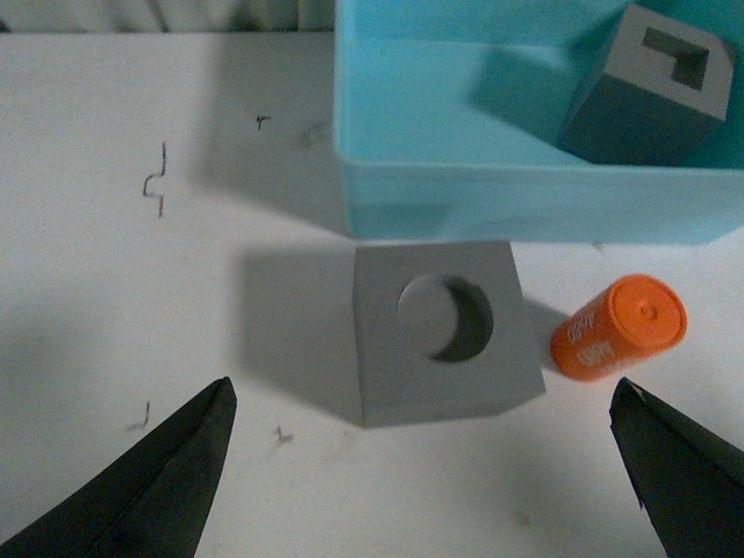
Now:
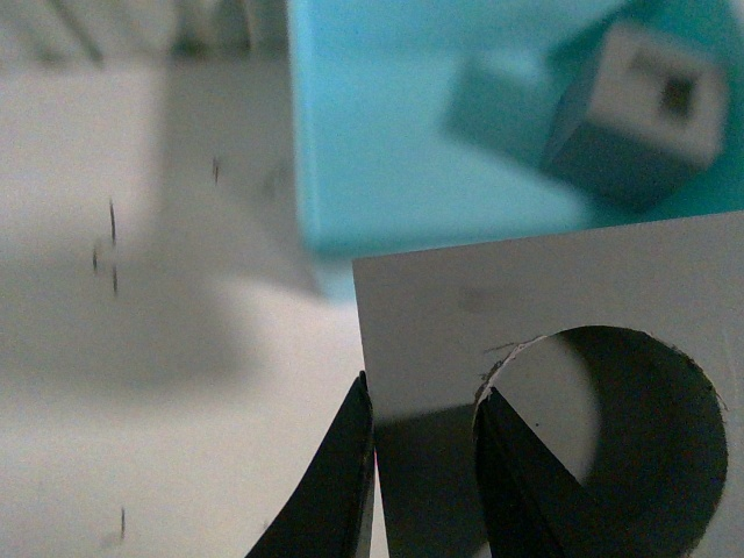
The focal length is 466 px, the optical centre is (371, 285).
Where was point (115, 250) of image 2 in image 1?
[164, 182]
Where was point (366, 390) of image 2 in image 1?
on the gripper
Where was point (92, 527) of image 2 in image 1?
[119, 411]
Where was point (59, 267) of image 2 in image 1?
[114, 191]
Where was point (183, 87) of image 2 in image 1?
[236, 57]
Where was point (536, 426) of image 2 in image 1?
moved
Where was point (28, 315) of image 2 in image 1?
[82, 228]
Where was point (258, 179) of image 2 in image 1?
[295, 134]
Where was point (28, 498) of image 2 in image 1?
[65, 380]
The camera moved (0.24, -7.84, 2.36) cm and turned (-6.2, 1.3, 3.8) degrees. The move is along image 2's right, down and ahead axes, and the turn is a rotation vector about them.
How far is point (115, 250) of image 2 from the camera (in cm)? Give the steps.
Match in image 1: (164, 182)
Lens distortion: small
With the camera's turn undone = (164, 182) rotated by (6.2, -1.3, -3.8) degrees = (137, 141)
Shift in y = 141 - 250 = -109 px
Pixels from centre = 141 - 285 = -144 px
Depth = (focal length * move down - pixels from centre * move ahead) / shift = (466 * (-7.84) - (-144) * 2.36) / (-109) = (-3653.44 - (-339.84)) / (-109) = -3313.6 / (-109) = 30.4 cm
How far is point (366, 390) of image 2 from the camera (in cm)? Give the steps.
Match in image 1: it moves with the camera, so can't triangulate
Depth: about 9.3 cm
